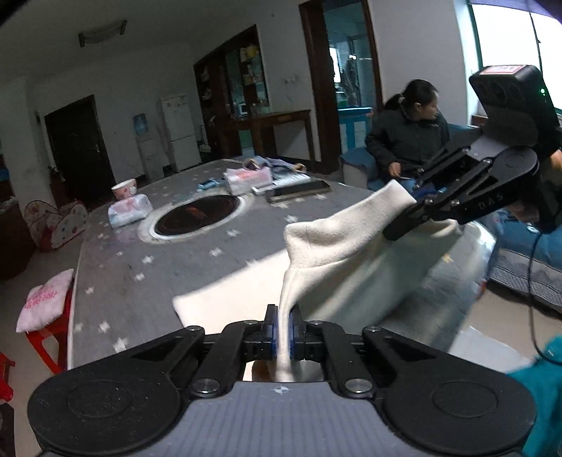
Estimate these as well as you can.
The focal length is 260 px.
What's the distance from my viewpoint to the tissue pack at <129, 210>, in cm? 65.0 cm or so.
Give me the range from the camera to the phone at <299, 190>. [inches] 24.6 in or so.
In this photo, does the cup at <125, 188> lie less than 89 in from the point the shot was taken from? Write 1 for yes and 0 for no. 1
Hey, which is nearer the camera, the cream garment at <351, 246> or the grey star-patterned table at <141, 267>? The closer one is the cream garment.
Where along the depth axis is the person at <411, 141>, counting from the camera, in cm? Roughly 120.0 cm from the viewpoint.
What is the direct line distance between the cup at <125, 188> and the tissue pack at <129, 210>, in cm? Just about 35.0 cm.
